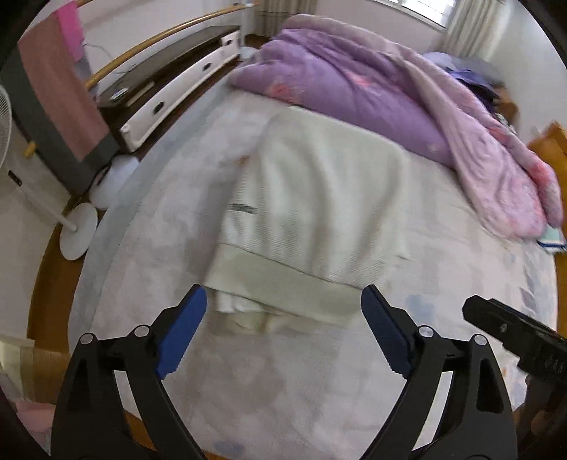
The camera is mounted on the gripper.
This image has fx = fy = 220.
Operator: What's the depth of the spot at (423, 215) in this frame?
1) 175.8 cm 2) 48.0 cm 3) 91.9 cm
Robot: 2
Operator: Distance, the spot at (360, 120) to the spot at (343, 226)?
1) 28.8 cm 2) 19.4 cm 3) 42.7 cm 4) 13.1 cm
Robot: 3
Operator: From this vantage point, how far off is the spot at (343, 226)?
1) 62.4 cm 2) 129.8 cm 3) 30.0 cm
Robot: 3
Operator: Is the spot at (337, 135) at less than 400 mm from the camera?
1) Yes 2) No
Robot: 1
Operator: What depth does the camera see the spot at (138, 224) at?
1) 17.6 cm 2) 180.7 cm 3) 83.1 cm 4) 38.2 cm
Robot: 4
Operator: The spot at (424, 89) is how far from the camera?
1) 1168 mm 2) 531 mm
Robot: 2
